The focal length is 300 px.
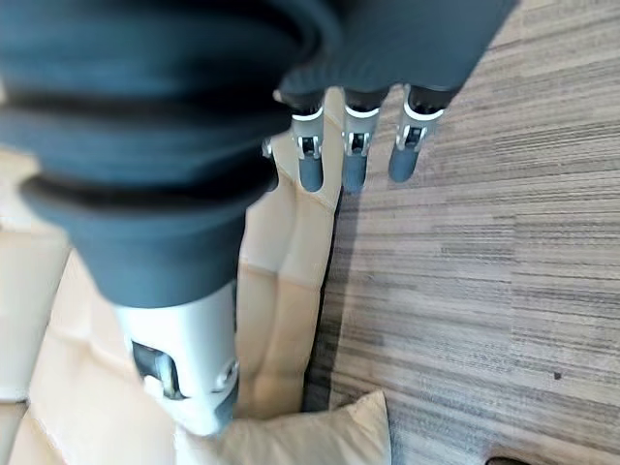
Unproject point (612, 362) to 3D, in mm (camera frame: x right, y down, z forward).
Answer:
(452, 166, 429)

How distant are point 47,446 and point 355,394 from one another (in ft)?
1.879

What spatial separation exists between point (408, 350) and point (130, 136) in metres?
0.649

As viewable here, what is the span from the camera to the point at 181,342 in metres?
0.066

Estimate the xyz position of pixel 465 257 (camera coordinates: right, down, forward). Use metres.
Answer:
(0.319, 0.019, 0.577)

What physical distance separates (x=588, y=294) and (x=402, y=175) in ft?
1.614

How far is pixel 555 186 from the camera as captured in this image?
51.7cm

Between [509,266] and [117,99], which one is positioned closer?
[117,99]

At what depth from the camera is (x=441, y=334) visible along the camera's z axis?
57.5 cm

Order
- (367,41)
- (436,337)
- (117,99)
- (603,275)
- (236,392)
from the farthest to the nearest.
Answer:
(436,337) > (603,275) > (236,392) > (367,41) > (117,99)

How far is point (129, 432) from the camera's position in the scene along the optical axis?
0.423 meters

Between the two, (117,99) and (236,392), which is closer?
(117,99)

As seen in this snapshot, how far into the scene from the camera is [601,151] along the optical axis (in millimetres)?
491

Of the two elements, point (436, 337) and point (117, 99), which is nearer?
point (117, 99)

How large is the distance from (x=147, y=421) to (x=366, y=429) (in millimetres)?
382

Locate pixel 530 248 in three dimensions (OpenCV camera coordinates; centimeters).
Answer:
(39.6, 0.3, 51.9)

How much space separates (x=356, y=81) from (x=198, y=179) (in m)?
0.048

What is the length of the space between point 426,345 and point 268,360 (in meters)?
0.301

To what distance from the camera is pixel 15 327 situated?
69.7cm

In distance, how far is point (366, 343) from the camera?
25.53 inches

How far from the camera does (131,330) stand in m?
0.064

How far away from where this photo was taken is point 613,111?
49.3 centimetres

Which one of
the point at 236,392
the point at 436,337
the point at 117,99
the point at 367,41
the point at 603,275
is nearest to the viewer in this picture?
the point at 117,99
